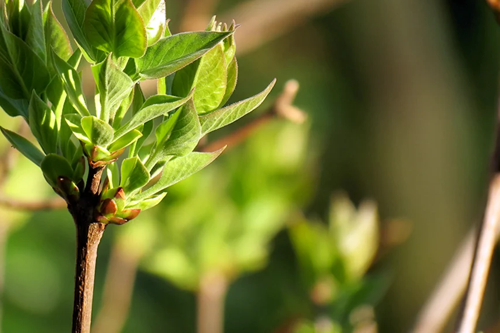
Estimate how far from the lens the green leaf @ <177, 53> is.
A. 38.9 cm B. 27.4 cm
B.

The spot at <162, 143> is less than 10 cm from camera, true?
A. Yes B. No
B.

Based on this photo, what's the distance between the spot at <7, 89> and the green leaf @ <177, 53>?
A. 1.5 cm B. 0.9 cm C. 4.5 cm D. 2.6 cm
C.

